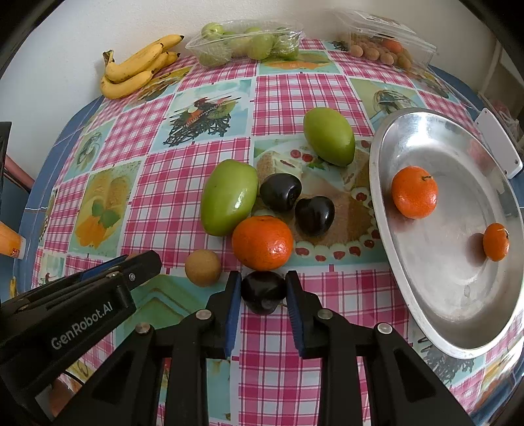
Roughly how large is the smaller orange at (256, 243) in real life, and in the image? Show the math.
True size ≈ 3.7 cm
Edges: (232, 243), (293, 243)
Size in the image = 293 - 232 = 61 px
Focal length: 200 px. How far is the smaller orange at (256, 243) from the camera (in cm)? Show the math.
Depth = focal length * true size / size in the image = 200 * 3.7 / 61 = 12.1 cm
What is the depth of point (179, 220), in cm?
16.0
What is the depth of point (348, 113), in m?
0.178
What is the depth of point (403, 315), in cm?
10.8
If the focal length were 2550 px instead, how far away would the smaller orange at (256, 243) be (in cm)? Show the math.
Depth = focal length * true size / size in the image = 2550 * 3.7 / 61 = 154.7 cm
